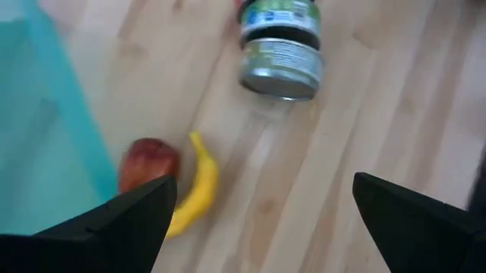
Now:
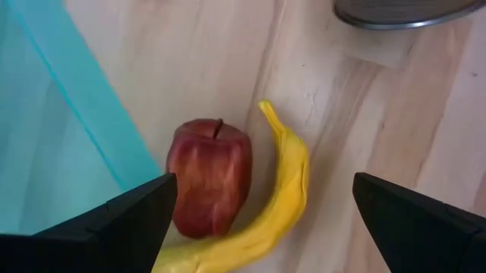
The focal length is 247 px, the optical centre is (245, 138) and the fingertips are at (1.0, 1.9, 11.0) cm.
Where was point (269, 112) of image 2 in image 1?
[196, 139]
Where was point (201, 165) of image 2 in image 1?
[144, 167]
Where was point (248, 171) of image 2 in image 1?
[176, 175]
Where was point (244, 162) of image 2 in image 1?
[171, 169]
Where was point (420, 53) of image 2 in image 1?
[293, 116]
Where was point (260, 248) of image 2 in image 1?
[176, 227]
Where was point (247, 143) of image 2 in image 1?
[175, 157]
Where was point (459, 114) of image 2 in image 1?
[314, 156]
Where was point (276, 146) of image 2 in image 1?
[197, 162]
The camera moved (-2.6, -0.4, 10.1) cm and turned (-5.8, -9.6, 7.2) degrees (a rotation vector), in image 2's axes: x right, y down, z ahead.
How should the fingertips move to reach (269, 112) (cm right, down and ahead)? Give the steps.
Match in image 1: (196, 139)
Lens distortion: small
With the camera's turn undone = (196, 139) rotated by (5.8, 9.6, -7.2) degrees = (237, 118)
Disparity in x = 237 - 269 = -32 px
Pixels from centre = 237 - 245 = -8 px
Depth = (focal length * move right - pixels from centre * move ahead) / disparity = (247 * (-2.6) - (-8) * 10.1) / (-32) = (-642.2 - (-80.8)) / (-32) = -561.4 / (-32) = 17.5 cm
Right of the camera = (x - centre x) * depth / focal length = (269 - 245) * 17.5 / 247 = 1.7 cm
Down from the camera = (y - centre y) * depth / focal length = (112 - 138) * 17.5 / 247 = -1.8 cm
Offset = (right, down, depth) - fingertips = (1.7, -1.8, 17.5) - (1.0, 1.9, 11.0) = (0.7, -3.7, 6.5) cm
Between the fingers? no
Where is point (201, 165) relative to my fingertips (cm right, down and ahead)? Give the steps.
Match in image 1: (144, 167)
Lens distortion: small
With the camera's turn undone = (144, 167) rotated by (5.8, 9.6, -7.2) degrees = (193, 150)
Disparity in y = 150 - 165 = -15 px
Pixels from centre = 150 - 138 = 12 px
Depth = (focal length * move down - pixels from centre * move ahead) / disparity = (247 * (-0.4) - 12 * 10.1) / (-15) = (-98.8 - 121.2) / (-15) = -220 / (-15) = 14.7 cm
Right of the camera = (x - centre x) * depth / focal length = (201 - 245) * 14.7 / 247 = -2.6 cm
Down from the camera = (y - centre y) * depth / focal length = (165 - 138) * 14.7 / 247 = 1.6 cm
Offset = (right, down, depth) - fingertips = (-2.6, 1.6, 14.7) - (1.0, 1.9, 11.0) = (-3.6, -0.3, 3.7) cm
Between the fingers? no
